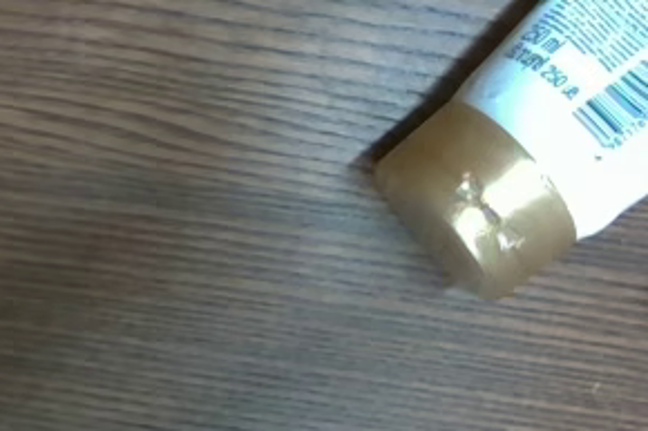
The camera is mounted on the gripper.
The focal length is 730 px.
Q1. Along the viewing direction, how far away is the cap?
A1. 16.9 cm

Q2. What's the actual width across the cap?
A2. 4.5 cm

